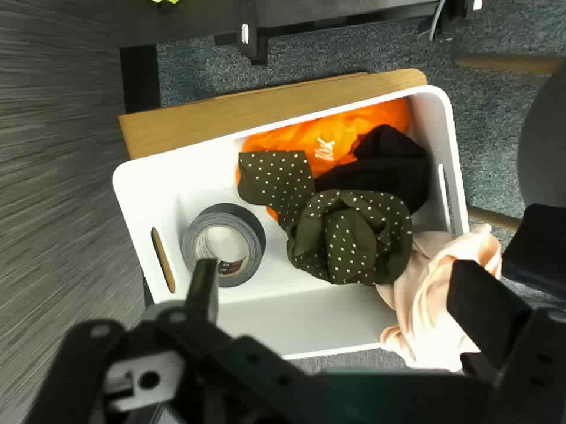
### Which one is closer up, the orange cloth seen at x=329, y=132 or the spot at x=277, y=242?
orange cloth seen at x=329, y=132

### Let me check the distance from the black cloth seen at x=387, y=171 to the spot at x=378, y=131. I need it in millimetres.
52

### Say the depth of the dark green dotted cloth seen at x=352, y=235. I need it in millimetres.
558

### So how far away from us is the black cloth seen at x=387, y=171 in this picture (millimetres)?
547

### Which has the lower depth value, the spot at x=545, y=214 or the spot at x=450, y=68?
spot at x=545, y=214

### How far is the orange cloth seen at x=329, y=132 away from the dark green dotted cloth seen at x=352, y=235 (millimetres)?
134

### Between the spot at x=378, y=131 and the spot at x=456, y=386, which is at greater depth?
spot at x=378, y=131

